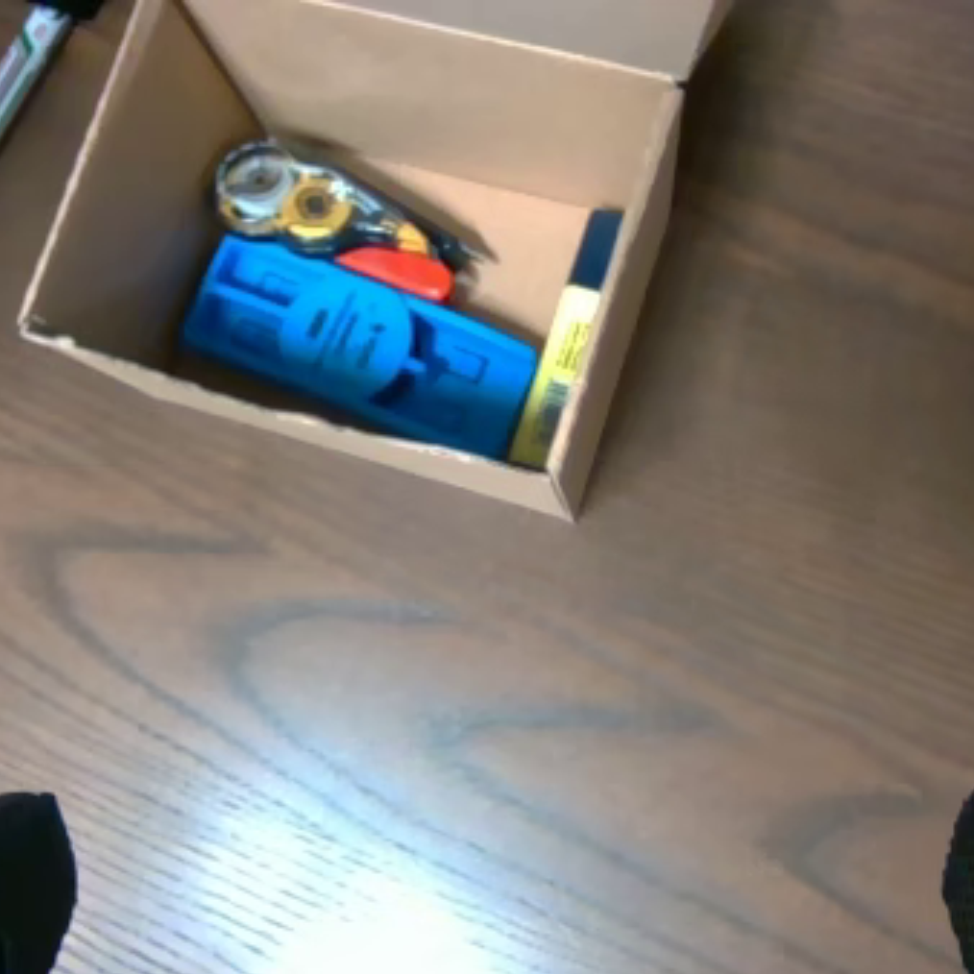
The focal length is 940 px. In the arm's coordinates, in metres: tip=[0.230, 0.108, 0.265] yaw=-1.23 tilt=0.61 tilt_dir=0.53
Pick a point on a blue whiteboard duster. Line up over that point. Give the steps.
Blue whiteboard duster: at (292, 318)
Where the gripper would land: (594, 725)
Offset right in the picture: about -0.119 m
Offset up in the picture: about 0.159 m
Picture right, in the arm's axes = (cos(yaw), sin(yaw)) = (cos(-1.23), sin(-1.23)) = (0.334, -0.942)
Picture up, in the arm's axes = (-sin(yaw), cos(yaw)) = (0.942, 0.334)
Move = offset right * picture right + offset up * picture up = -0.119 * (0.334, -0.942) + 0.159 * (0.942, 0.334) = (0.110, 0.165) m
Goal = tip + move = (0.230, 0.108) + (0.110, 0.165) = (0.340, 0.273) m
Length of the move = sqrt(0.110^2 + 0.165^2) = 0.198 m
Lined up before moving (within 0.02 m)? 0.198 >= 0.02, so no
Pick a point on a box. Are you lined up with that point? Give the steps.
Box: at (491, 102)
Where the gripper would land: (594, 725)
Offset right in the picture: about -0.033 m
Offset up in the picture: about 0.224 m
Picture right, in the arm's axes = (cos(yaw), sin(yaw)) = (cos(-1.23), sin(-1.23)) = (0.334, -0.942)
Picture up, in the arm's axes = (-sin(yaw), cos(yaw)) = (0.942, 0.334)
Move = offset right * picture right + offset up * picture up = -0.033 * (0.334, -0.942) + 0.224 * (0.942, 0.334) = (0.200, 0.106) m
Goal = tip + move = (0.230, 0.108) + (0.200, 0.106) = (0.430, 0.214) m
Length of the move = sqrt(0.200^2 + 0.106^2) = 0.226 m
Lined up (within 0.02 m)? 0.226 >= 0.02, so no
